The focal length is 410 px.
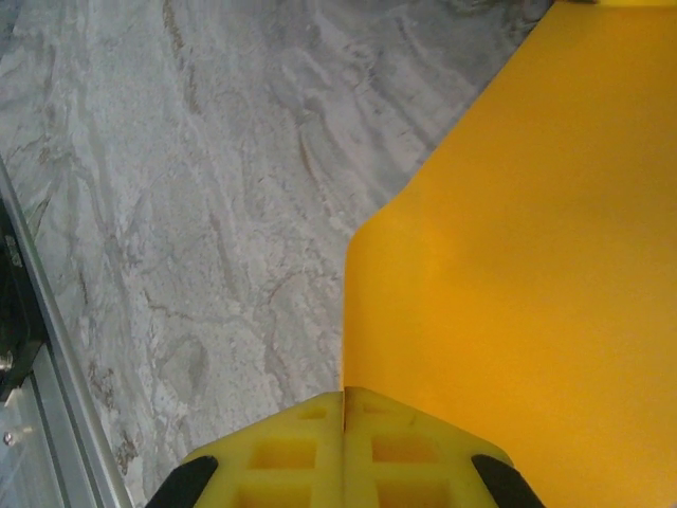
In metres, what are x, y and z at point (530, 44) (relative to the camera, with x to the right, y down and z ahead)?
(0.055, -0.060, 0.117)

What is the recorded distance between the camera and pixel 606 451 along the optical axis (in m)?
0.095

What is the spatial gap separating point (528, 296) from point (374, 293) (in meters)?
0.048

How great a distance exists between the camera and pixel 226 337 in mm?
174

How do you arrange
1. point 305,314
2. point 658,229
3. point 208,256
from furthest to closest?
point 208,256
point 305,314
point 658,229

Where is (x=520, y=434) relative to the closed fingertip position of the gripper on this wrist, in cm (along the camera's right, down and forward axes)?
(4.6, 1.1, 1.2)

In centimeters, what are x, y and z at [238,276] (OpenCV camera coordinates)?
(-4.3, 0.9, 17.6)

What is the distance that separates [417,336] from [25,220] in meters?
0.365

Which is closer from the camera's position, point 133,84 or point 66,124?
point 133,84

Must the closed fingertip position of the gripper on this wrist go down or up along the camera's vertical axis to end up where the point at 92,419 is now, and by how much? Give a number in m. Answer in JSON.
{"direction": "down", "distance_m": 0.057}

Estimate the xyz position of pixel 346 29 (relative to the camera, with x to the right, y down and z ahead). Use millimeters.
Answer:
(3, -89, 162)

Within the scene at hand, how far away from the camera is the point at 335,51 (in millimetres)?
164

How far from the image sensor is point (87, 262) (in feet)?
0.862

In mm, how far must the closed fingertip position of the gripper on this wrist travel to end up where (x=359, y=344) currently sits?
45

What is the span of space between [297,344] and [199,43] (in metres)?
0.177

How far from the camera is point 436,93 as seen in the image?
0.440 feet

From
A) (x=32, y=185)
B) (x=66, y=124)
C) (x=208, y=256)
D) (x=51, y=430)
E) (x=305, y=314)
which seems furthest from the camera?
(x=32, y=185)

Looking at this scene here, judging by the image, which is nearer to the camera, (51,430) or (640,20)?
(640,20)

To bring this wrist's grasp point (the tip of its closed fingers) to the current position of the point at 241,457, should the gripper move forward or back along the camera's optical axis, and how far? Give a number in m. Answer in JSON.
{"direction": "back", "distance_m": 0.029}

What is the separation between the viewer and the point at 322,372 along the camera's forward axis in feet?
0.468

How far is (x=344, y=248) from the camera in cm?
14.6

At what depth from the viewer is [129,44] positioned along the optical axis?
27.9cm

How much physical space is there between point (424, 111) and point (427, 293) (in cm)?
6.0

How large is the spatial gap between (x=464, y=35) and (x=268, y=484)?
13.6cm

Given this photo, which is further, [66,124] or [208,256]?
[66,124]

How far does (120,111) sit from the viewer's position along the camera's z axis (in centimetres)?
27.1

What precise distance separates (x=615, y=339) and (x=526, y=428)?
0.102ft
